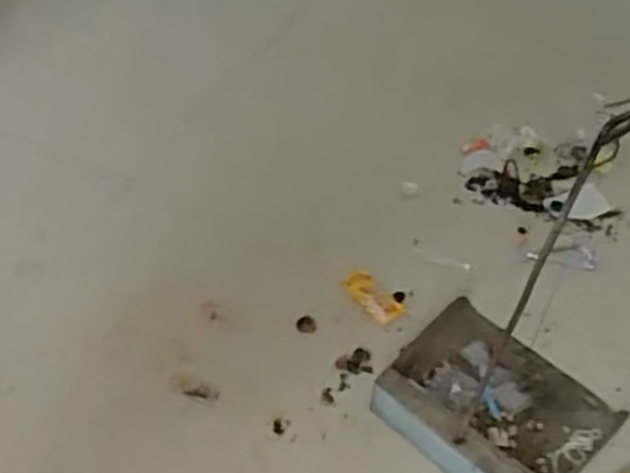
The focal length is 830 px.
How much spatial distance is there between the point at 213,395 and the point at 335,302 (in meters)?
0.26

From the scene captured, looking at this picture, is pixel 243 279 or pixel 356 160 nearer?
pixel 243 279

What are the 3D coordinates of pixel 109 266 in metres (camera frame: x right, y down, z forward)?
(-0.352, 0.052, 1.409)

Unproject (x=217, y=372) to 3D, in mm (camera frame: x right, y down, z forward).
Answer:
(-151, 211, 1292)

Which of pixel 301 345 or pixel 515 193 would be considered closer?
pixel 301 345

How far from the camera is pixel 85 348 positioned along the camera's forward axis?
4.259 ft

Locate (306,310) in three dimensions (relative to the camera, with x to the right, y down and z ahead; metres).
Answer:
(-0.015, 0.123, 1.375)

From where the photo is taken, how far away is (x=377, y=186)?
1521 millimetres

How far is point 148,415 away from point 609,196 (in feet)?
2.91

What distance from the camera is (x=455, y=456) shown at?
46.28 inches

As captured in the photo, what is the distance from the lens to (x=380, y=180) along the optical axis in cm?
153.5

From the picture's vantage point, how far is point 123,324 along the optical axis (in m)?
1.33

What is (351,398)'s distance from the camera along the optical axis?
1287 mm

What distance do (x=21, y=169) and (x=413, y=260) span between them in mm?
728

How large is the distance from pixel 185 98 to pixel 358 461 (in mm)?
814

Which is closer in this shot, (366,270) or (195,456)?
(195,456)

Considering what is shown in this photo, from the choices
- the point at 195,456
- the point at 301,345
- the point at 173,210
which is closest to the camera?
the point at 195,456

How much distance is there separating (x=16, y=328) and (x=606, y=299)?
96.2cm

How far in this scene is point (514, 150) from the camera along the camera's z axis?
1.55m

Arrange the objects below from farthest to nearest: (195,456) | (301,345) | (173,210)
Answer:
1. (173,210)
2. (301,345)
3. (195,456)

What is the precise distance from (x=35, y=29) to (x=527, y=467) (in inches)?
52.37

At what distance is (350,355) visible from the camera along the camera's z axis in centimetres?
132.7

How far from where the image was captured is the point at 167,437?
4.003ft
